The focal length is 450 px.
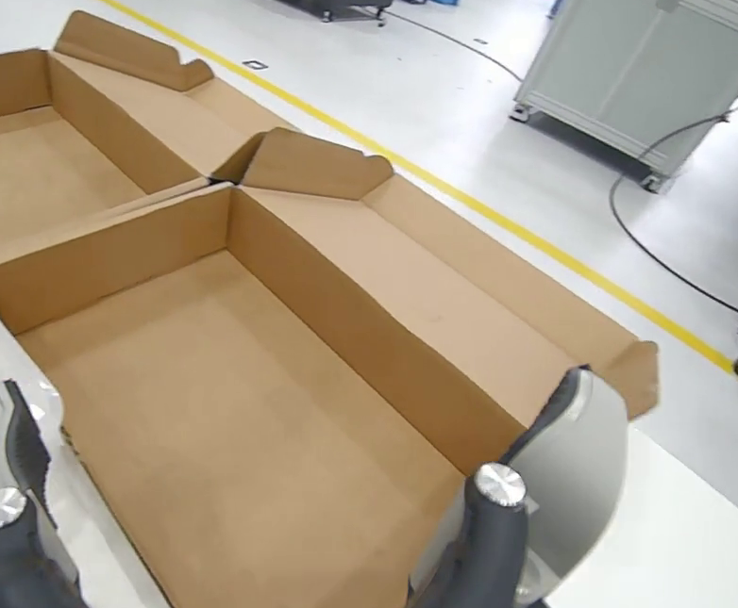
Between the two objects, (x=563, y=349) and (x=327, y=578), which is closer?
(x=327, y=578)

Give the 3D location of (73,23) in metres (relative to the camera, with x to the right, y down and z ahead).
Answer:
(-0.342, -0.335, 0.487)

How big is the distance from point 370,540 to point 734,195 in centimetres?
345.3

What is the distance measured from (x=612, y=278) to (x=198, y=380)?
6.077 ft

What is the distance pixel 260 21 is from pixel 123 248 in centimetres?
341.4

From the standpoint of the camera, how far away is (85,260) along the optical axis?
308 mm

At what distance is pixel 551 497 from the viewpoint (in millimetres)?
89

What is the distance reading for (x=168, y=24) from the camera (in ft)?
8.604

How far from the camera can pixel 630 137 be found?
2.483 metres

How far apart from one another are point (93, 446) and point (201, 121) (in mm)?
438

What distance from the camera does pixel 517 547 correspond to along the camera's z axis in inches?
3.06

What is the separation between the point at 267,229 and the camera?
382 millimetres

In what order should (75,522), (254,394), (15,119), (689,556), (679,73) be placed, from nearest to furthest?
1. (75,522)
2. (254,394)
3. (689,556)
4. (15,119)
5. (679,73)

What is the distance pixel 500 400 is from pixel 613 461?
0.734 ft

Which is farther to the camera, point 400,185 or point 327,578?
point 400,185

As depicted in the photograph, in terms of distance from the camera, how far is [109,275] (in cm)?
33.2

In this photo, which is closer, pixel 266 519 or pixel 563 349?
pixel 266 519

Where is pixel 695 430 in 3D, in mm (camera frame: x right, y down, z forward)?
(909, 354, 1381)

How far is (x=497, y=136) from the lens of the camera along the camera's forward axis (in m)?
2.660

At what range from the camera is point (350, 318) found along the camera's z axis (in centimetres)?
35.8

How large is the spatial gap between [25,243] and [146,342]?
0.109 metres

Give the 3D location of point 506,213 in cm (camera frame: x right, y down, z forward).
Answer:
(54.3, -36.8, 201.7)

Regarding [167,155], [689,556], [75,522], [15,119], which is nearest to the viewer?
[75,522]
